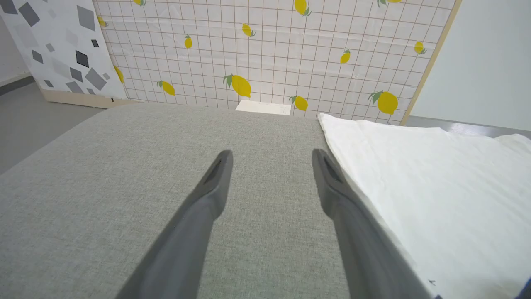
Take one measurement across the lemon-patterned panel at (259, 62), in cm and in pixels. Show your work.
Real size ~ 129.5 cm
Opposite edges: (112, 62), (434, 62)
Apparent size = 434 - 112 = 322 px
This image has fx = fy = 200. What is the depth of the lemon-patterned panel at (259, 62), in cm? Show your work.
Distance from the camera = focal length * real size / apparent size = 200 * 129.5 / 322 = 80.4 cm
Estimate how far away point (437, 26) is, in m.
0.63
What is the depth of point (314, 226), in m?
0.18
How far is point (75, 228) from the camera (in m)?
0.17
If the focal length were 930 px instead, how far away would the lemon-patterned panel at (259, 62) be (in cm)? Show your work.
Distance from the camera = focal length * real size / apparent size = 930 * 129.5 / 322 = 374.0 cm
